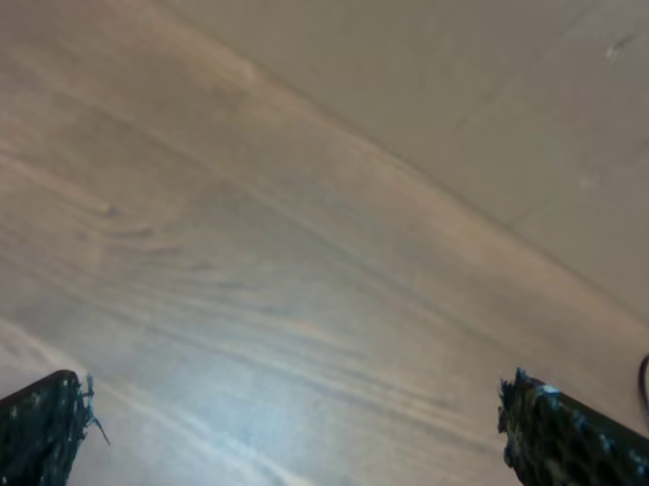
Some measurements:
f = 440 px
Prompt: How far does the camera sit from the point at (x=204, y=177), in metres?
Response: 0.428

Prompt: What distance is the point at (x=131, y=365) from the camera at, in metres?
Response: 0.332

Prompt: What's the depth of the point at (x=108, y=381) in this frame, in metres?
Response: 0.320

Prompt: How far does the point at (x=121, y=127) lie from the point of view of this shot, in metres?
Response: 0.413

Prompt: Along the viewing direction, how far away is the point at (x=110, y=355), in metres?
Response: 0.328

